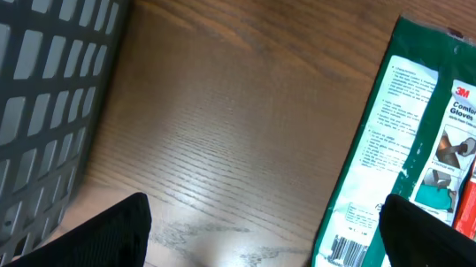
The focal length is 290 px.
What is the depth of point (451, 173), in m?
0.29
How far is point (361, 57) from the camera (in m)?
0.30
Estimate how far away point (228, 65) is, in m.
0.29
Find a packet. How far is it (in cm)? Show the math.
Position in the image: (434, 100)
Opposite edges: (354, 138), (463, 179)
Span in pixels = √((463 - 354)² + (179 - 138)²) = 116 px
Real span ≈ 12.1 cm
Depth = focal length · real span / span in pixels = 290 · 12.1 / 116 = 30.2 cm
